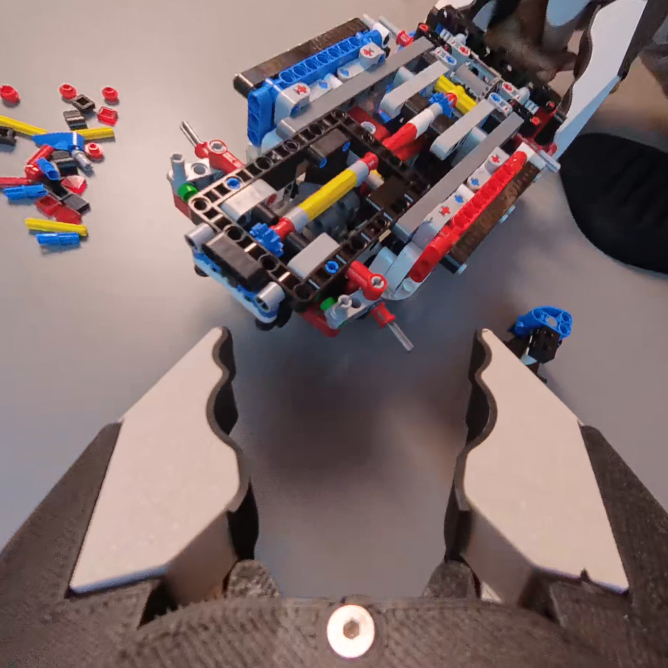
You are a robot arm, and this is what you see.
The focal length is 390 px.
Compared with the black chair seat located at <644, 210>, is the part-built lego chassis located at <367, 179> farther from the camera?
nope
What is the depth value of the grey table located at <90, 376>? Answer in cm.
Maybe 17.0 centimeters.
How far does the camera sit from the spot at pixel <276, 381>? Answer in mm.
Close to 189 millimeters.
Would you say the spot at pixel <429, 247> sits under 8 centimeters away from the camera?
nope
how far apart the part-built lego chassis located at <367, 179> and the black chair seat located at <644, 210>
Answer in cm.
Around 26.1 centimeters.
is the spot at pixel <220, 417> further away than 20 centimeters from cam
nope
